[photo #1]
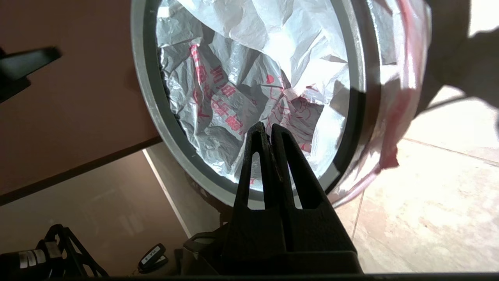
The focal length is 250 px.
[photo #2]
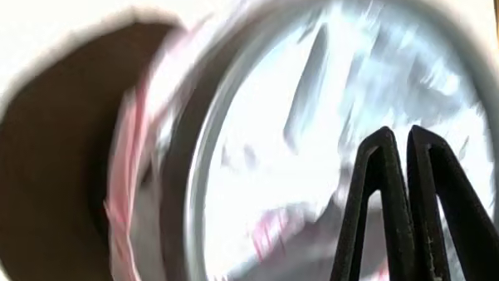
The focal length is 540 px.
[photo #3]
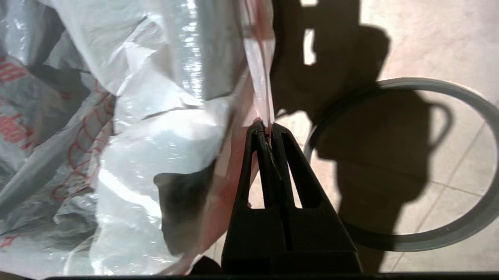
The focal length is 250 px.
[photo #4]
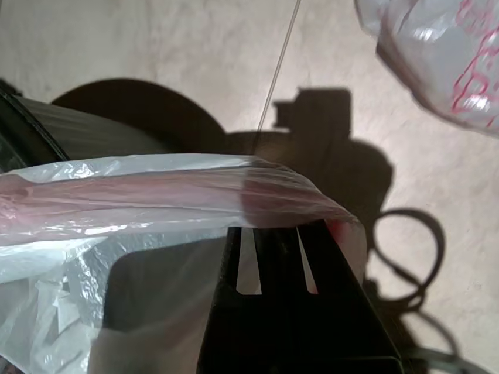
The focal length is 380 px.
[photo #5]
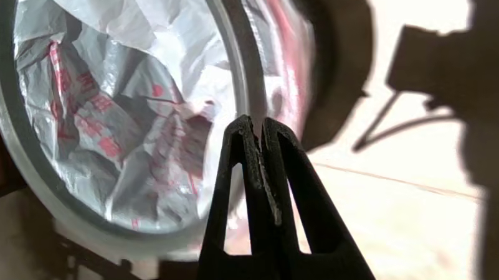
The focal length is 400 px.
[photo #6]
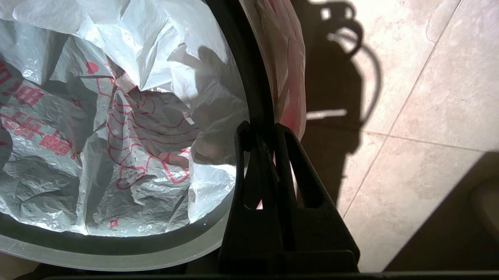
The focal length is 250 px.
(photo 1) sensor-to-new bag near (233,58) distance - 33.5 cm.
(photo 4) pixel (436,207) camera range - 34.1 cm.
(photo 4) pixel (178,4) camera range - 37.5 cm.
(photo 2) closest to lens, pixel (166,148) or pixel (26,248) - Pixel (166,148).
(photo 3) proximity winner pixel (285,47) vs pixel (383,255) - Pixel (285,47).
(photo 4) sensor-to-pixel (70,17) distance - 39.3 cm.
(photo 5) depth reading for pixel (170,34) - 31.9 cm.
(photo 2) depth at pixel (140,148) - 26.5 cm.
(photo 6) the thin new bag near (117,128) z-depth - 23.0 cm.
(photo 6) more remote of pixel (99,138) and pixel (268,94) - Pixel (99,138).
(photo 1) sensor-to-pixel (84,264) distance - 47.5 cm.
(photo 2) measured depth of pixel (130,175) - 26.9 cm.
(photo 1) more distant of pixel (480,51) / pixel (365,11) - Pixel (480,51).
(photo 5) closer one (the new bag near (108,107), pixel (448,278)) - The new bag near (108,107).
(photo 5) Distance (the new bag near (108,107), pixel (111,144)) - 3.7 cm.
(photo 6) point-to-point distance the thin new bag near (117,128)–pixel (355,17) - 33.2 cm.
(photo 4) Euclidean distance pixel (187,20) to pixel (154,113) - 9.6 cm.
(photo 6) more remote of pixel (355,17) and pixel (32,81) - Pixel (355,17).
